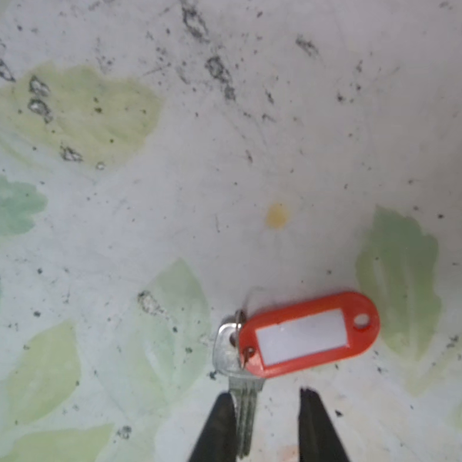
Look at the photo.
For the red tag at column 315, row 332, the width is 1 inch.
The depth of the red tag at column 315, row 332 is 5 inches.
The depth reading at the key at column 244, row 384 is 6 inches.
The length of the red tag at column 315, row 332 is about 2 inches.
